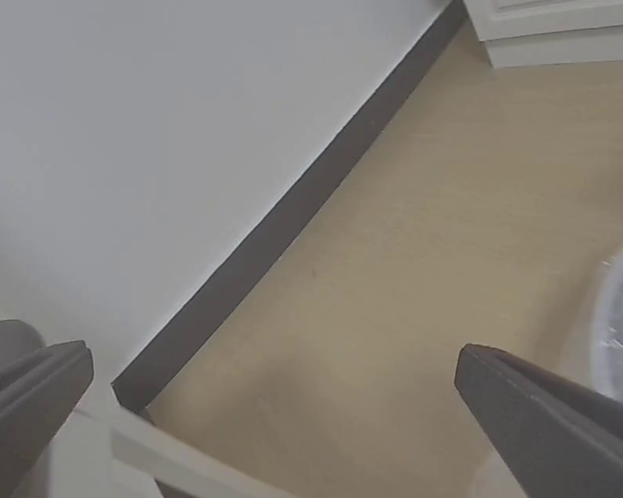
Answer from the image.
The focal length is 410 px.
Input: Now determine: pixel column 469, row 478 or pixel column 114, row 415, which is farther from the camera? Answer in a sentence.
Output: Pixel column 469, row 478 lies farther out.
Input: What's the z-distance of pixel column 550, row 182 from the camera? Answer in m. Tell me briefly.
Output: About 0.616 m.
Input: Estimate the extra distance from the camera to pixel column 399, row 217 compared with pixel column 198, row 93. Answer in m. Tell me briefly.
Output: About 0.107 m further away.
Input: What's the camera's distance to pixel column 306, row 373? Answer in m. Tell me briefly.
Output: Estimated at 0.637 m.
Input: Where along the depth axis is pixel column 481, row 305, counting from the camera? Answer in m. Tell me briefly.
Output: Estimated at 0.560 m.
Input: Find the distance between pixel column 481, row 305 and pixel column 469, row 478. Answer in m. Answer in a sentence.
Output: My estimate is 0.228 m.
